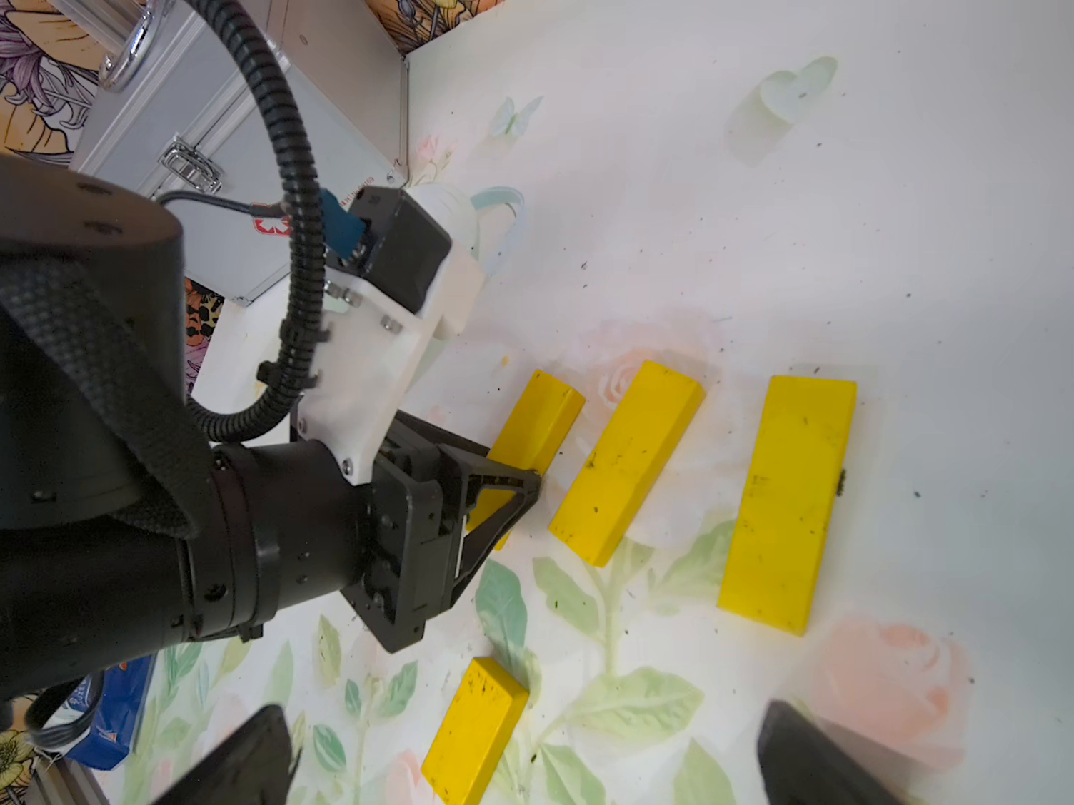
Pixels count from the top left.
Hey, how wide's the separate yellow block at (485, 709) in centimeters? Round it.
=> 3 cm
Find the depth of the separate yellow block at (485, 709). Measure in centimeters. Round it.
=> 23 cm
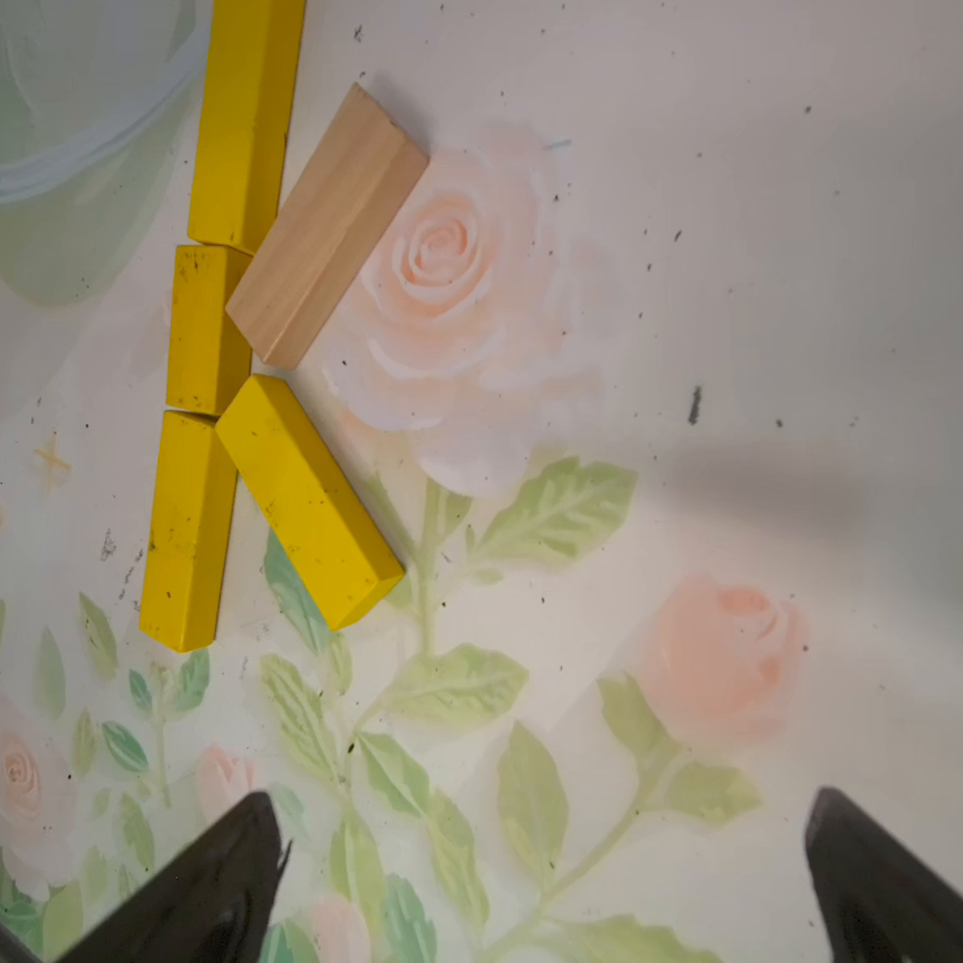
Hey, how wide's the shorter yellow block at (327, 533) in centimeters? Round it.
=> 3 cm
Find the depth of the shorter yellow block at (327, 533). Measure in centimeters. Round it.
=> 19 cm
